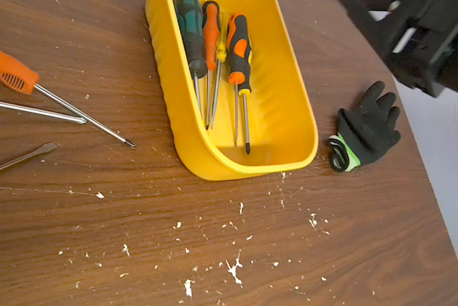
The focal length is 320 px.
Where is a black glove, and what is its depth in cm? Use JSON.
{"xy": [366, 136], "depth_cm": 50.7}
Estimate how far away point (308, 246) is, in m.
0.400
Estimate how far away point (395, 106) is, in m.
0.589
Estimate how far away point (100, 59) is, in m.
0.324
